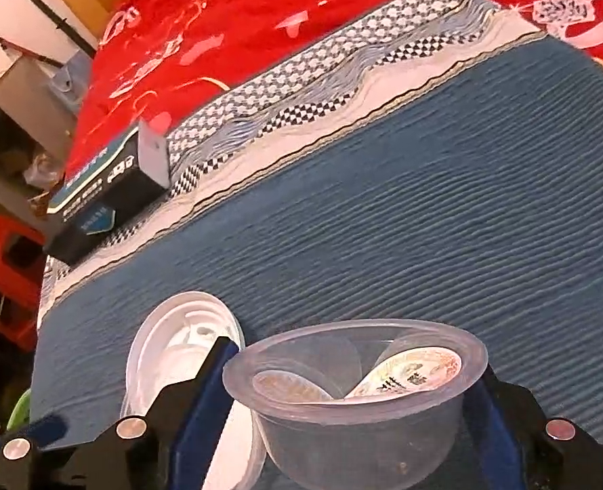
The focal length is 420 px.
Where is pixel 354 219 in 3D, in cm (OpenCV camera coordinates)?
(3.2, -1.6, 25.3)

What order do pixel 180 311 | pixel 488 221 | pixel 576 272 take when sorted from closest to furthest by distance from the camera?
pixel 576 272 → pixel 488 221 → pixel 180 311

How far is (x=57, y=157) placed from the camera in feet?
4.693

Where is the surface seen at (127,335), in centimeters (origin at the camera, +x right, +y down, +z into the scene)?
(-13.9, 7.2, 30.7)

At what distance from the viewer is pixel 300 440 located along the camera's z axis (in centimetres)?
8.6

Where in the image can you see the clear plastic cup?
[356, 405]

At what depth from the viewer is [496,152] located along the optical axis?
0.222 m

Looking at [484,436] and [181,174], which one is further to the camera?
[181,174]

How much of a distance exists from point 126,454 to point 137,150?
14.91 inches

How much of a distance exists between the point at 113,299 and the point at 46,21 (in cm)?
180.7

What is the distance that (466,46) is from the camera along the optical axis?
0.291 metres

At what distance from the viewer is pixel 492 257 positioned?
189 mm

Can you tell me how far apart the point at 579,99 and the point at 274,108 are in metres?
0.269

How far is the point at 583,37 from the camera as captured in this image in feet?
0.784

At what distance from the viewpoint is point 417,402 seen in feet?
0.267

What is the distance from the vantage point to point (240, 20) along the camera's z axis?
1.957ft

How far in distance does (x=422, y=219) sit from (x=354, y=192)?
5.6 cm

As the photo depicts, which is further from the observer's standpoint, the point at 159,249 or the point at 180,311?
the point at 159,249
